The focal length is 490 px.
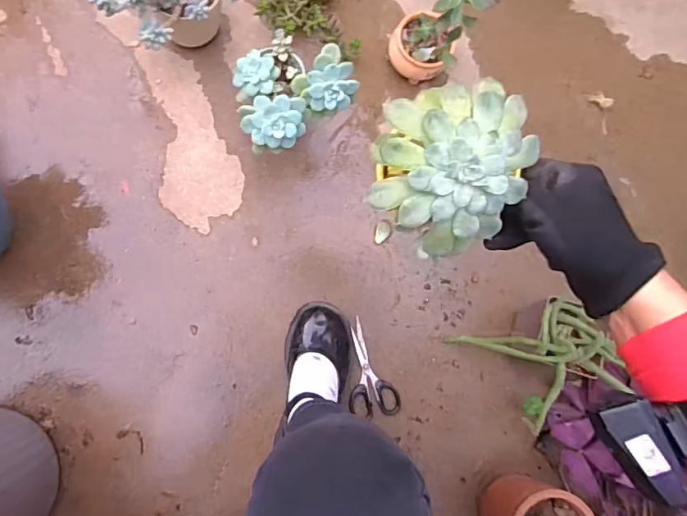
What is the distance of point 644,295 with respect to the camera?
1.162 feet

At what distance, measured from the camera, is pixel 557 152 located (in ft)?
2.990

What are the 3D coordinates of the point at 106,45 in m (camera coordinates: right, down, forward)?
(-0.395, -0.352, 0.763)

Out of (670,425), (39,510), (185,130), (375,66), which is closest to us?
(670,425)

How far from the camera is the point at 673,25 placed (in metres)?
0.951

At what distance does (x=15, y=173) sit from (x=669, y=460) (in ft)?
2.760

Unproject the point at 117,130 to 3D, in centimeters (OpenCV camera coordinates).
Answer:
(-37.3, -20.9, 75.4)

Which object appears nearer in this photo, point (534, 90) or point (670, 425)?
point (670, 425)

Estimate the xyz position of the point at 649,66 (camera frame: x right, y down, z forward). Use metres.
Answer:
(0.518, -0.331, 0.944)

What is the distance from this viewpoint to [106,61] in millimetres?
762

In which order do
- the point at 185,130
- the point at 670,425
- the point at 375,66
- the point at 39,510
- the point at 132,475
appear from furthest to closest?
the point at 375,66
the point at 185,130
the point at 132,475
the point at 39,510
the point at 670,425

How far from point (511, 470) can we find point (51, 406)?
27.76 inches

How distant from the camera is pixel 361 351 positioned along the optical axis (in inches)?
30.48

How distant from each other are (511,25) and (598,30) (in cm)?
14.2

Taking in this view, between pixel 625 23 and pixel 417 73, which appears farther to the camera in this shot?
pixel 625 23

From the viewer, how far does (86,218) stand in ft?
2.372

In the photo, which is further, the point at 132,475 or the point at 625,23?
the point at 625,23

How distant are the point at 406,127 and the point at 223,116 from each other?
20.73 inches

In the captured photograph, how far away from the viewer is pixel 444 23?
0.690m

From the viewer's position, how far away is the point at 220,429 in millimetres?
723

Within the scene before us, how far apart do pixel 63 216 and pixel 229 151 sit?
286 millimetres

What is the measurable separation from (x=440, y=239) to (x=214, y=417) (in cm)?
50.6

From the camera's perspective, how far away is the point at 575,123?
901 millimetres
